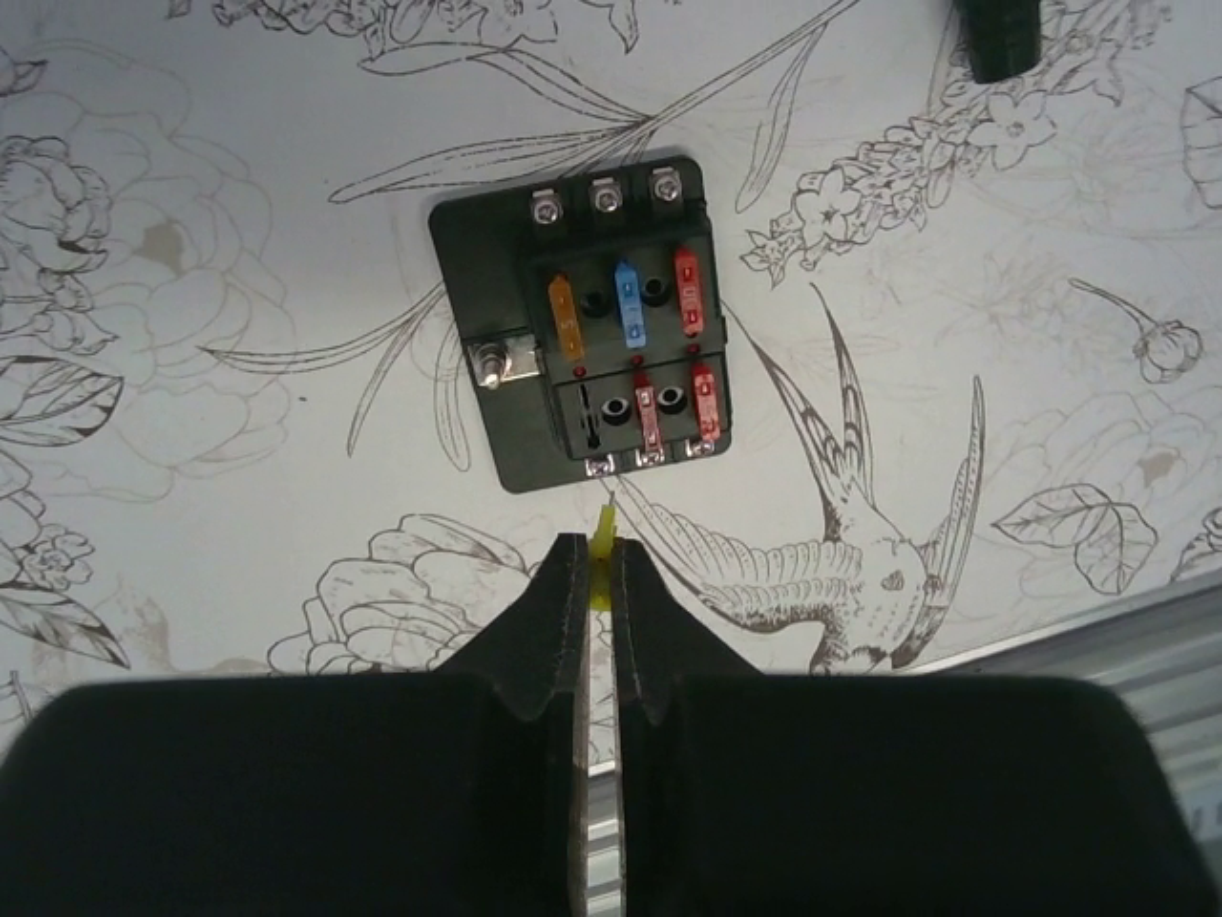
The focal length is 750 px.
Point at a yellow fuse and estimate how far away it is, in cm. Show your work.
Position in the image: (558, 291)
Edges: (556, 276), (575, 360)
Size in the image = sqrt((575 - 556)^2 + (360 - 276)^2) = 86 px
True size: about 2.0 cm
Distance from the camera = focal length * true size / size in the image = 750 * 2.0 / 86 = 17.4 cm
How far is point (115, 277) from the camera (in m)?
0.192
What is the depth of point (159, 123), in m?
0.177
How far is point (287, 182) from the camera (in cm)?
18.5
